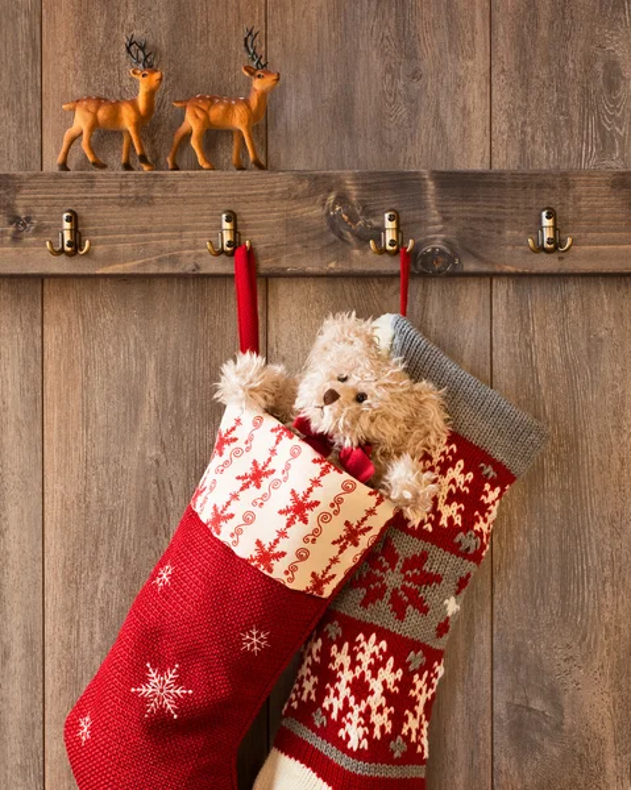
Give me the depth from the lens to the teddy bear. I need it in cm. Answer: approximately 95.3 centimetres
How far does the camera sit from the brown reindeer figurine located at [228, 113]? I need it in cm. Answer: approximately 104.7 centimetres
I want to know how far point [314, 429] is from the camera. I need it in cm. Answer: approximately 96.5 centimetres
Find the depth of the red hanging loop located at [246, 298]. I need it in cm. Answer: approximately 103.0 centimetres
